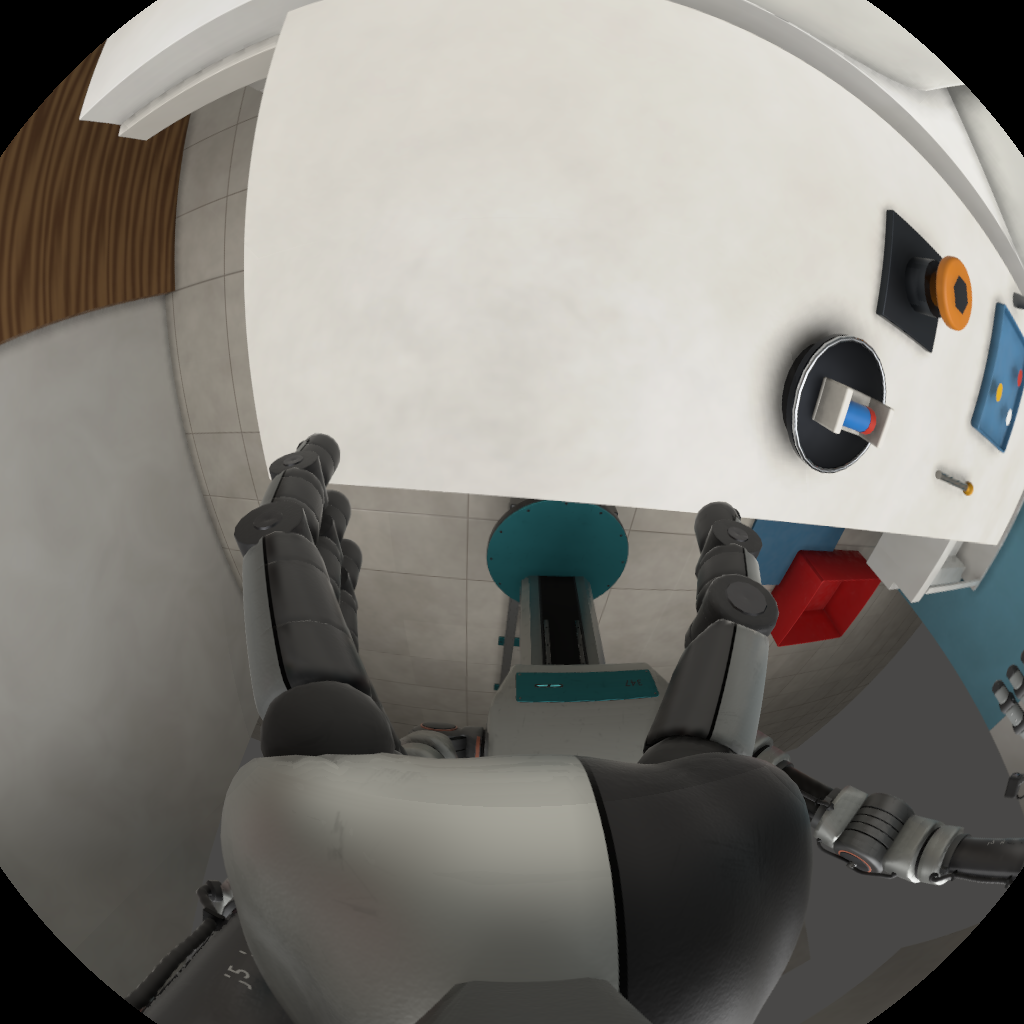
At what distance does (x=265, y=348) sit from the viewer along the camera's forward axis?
22.7 cm

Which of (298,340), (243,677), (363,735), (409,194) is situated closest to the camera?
(363,735)

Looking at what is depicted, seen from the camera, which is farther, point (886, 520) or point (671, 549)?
point (671, 549)

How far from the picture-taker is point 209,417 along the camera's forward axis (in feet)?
3.638

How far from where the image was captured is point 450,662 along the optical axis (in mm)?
1828

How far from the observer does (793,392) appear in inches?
8.44

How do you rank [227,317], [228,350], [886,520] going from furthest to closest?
[228,350] > [227,317] > [886,520]

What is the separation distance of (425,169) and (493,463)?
0.221 meters

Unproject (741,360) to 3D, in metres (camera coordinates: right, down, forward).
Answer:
(0.172, -0.113, 0.229)

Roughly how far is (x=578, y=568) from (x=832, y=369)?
0.980 metres

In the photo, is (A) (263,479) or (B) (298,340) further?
(A) (263,479)

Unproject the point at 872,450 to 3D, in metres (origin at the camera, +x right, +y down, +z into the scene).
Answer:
(0.373, -0.064, 0.257)

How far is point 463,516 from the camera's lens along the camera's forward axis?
1.338 meters

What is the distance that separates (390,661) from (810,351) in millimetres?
2089

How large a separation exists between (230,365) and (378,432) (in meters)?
1.259

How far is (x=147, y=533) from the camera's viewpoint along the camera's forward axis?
3.149 feet

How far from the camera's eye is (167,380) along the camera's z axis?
0.971 metres

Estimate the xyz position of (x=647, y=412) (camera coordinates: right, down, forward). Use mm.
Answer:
(99, -73, 256)

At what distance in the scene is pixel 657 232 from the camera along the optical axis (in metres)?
0.186

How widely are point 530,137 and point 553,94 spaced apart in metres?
0.041

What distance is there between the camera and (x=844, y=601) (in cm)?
147.7

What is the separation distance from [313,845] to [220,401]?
1579 millimetres

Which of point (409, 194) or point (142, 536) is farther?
point (142, 536)
